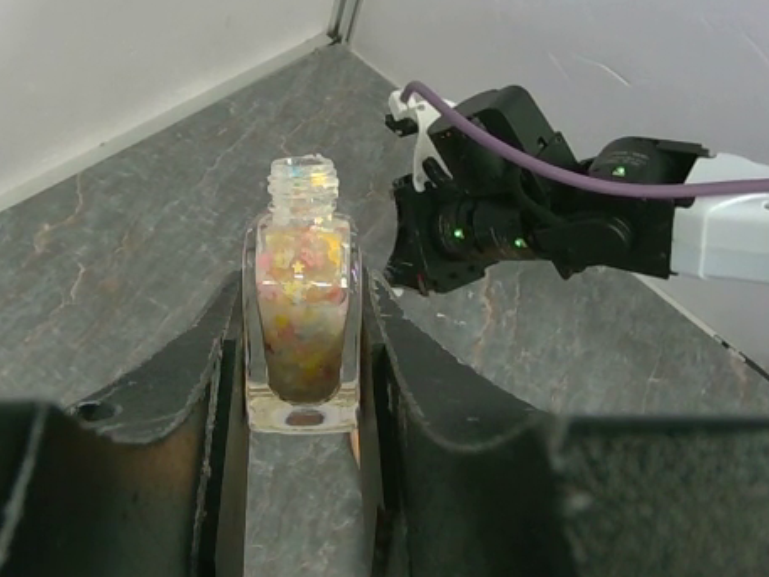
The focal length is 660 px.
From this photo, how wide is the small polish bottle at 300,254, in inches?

approx. 0.8in

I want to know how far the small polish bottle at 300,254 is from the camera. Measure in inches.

approx. 4.4in

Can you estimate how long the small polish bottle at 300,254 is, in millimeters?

approx. 49mm

